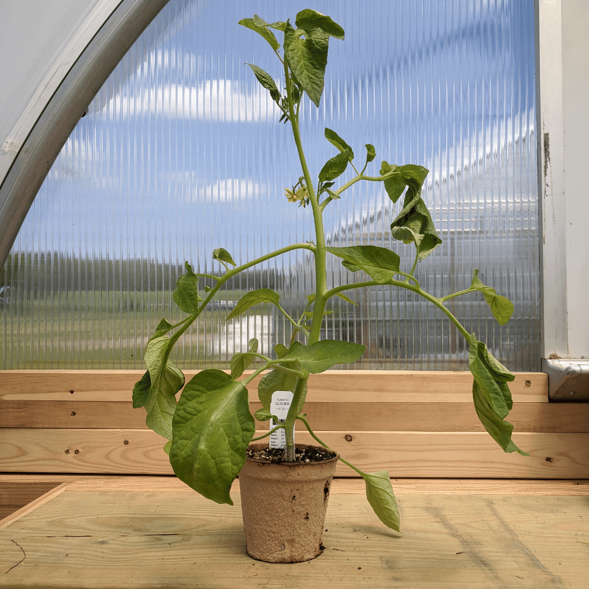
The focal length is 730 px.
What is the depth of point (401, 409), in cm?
96.8
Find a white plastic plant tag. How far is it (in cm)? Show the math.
Location: (281, 414)
Edge pixels: (277, 447), (282, 390)
Size in the image = √((282 - 277)² + (447 - 390)²) = 57 px
True size ≈ 6.1 cm
Distance = focal length × true size / size in the image = 730 × 6.1 / 57 = 78.1 cm
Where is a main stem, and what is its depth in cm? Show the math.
Location: (318, 270)
Edge pixels: (287, 62), (293, 459)
Size in the image = √((293 - 287)² + (459 - 62)²) = 397 px
True size ≈ 38.9 cm
Distance = focal length × true size / size in the image = 730 × 38.9 / 397 = 71.5 cm
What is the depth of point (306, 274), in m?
1.009
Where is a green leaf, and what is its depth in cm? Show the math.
Location: (211, 434)
Edge pixels: (207, 498), (216, 370)
Size in the image = √((216 - 207)² + (498 - 370)²) = 128 px
True size ≈ 10.7 cm
Distance = focal length × true size / size in the image = 730 × 10.7 / 128 = 61.0 cm
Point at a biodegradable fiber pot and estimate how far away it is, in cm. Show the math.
Location: (285, 507)
Edge pixels: (277, 562), (297, 444)
Size in the image = √((297 - 277)² + (562 - 444)²) = 120 px
True size ≈ 11.5 cm
Distance = focal length × true size / size in the image = 730 × 11.5 / 120 = 70.0 cm
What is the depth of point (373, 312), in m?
0.997
